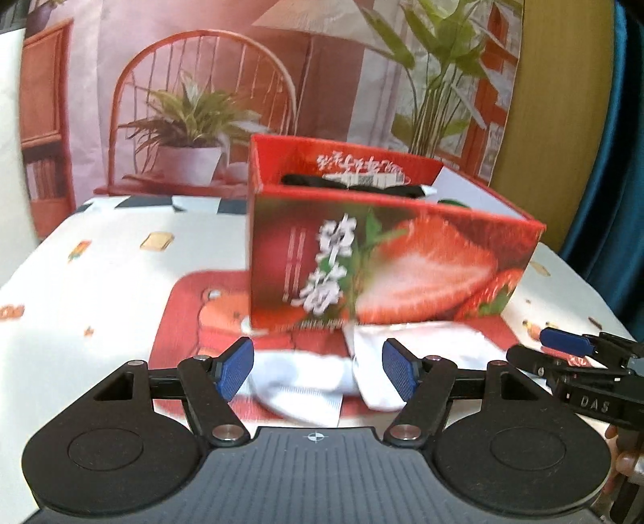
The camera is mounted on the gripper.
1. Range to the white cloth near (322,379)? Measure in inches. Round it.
Maybe 8 in.
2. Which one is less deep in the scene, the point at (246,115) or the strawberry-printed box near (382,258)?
It's the strawberry-printed box near (382,258).
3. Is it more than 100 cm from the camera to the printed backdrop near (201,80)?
no
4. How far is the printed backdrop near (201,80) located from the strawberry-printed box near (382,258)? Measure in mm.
It's about 503 mm.
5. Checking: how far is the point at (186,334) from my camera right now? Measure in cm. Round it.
Estimated at 25 cm.
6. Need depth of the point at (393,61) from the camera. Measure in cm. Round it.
47 cm or so.
